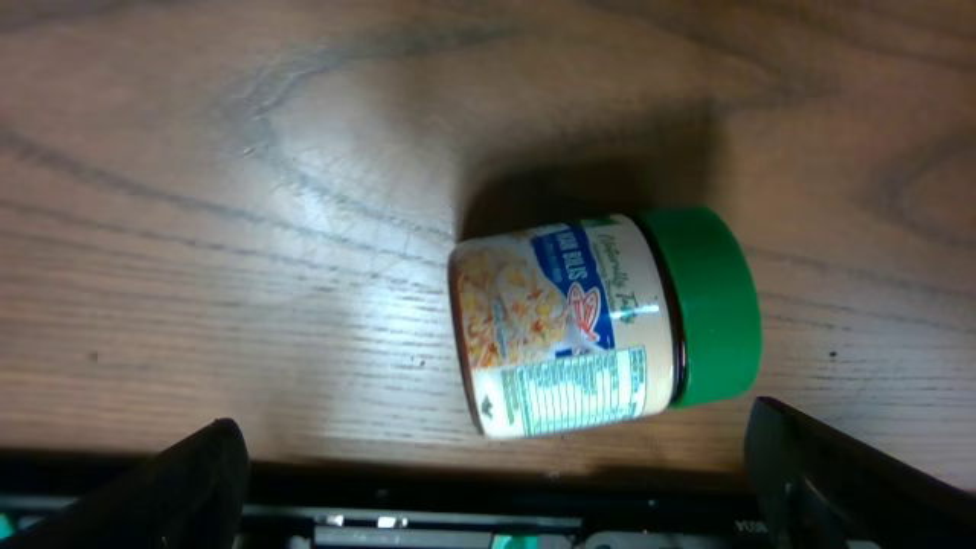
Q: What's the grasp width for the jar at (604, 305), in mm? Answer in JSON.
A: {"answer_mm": 85}
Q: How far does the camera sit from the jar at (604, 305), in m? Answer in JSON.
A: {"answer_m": 0.135}
